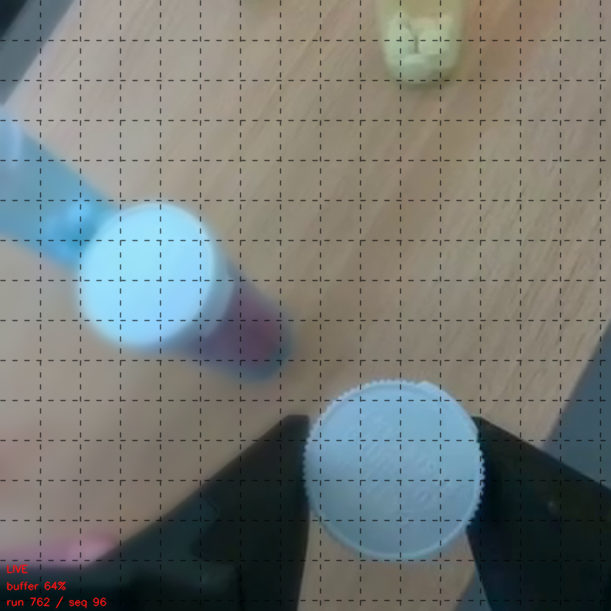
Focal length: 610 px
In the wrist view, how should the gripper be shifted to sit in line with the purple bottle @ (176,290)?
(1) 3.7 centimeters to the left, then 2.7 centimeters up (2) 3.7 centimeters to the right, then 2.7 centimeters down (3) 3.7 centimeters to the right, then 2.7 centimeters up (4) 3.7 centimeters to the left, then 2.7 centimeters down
1
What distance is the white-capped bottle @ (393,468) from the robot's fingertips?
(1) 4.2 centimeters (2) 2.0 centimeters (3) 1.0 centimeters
2
